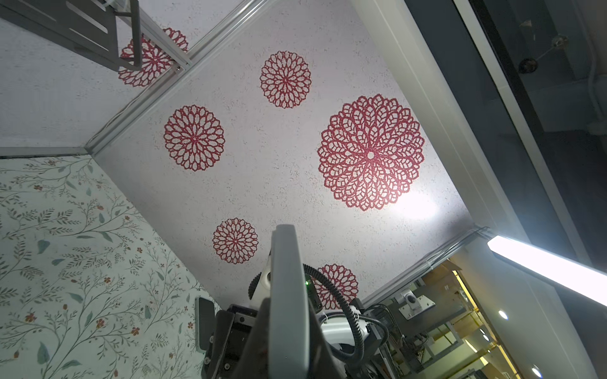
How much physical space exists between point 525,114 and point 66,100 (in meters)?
2.457

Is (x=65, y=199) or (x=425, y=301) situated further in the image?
(x=425, y=301)

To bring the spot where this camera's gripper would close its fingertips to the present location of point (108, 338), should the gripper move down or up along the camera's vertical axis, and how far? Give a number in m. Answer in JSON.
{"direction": "down", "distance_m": 0.235}

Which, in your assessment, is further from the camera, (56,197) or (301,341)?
(56,197)

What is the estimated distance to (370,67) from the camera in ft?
2.343

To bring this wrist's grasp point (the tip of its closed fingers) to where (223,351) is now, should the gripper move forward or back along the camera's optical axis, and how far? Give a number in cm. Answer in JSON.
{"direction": "forward", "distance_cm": 12.3}

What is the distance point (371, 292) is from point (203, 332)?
631 mm

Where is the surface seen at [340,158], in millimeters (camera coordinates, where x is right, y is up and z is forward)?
(198, 100, 764)

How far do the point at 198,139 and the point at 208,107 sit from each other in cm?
10.8

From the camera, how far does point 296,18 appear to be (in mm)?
683

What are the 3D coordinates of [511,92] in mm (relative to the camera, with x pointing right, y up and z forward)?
(1588, 626, 1490)

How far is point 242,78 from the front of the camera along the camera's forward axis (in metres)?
0.710

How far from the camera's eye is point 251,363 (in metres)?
0.060

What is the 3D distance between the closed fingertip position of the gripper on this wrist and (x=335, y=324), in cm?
42.8

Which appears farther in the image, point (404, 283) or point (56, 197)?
point (404, 283)

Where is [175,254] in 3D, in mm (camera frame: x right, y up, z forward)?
(-413, -234, 806)

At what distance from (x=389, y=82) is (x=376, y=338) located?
0.712 m

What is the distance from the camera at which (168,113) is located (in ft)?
2.370

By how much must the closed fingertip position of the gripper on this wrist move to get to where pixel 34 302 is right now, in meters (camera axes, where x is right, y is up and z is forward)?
(-0.433, -0.136, 0.273)

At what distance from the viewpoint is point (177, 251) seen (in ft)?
2.641

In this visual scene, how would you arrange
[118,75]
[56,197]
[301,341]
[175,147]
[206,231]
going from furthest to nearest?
1. [206,231]
2. [175,147]
3. [118,75]
4. [56,197]
5. [301,341]

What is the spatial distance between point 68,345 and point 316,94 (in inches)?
32.27

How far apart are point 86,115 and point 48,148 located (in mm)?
126

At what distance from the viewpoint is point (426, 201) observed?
798mm

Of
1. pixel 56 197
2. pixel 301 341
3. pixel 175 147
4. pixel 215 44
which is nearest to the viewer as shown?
pixel 301 341

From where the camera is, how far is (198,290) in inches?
28.34

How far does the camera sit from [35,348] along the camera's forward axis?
33.6 cm
